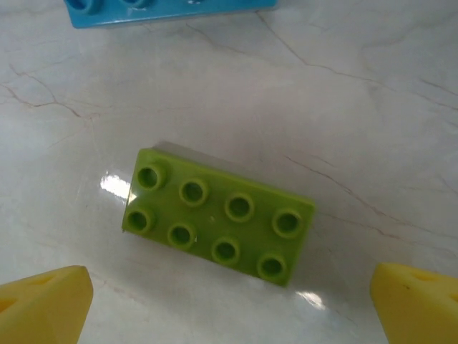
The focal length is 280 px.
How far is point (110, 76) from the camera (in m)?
0.105
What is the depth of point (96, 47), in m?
0.105
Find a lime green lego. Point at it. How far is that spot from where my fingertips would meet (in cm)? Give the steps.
Where the fingertips would meet: at (230, 279), depth ≈ 9.3 cm
Lime green lego: at (218, 215), depth ≈ 9.6 cm
Ahead = object depth - fingertip depth = 9.6 - 9.3 = 0.3 cm
Right of the fingertips ≈ -0.4 cm
Down from the fingertips ≈ -2.1 cm
Total distance = √(ahead² + right² + down²) = √(0.3² + (-0.4)² + (-2.1)²) = 2.2 cm
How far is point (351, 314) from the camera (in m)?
0.104
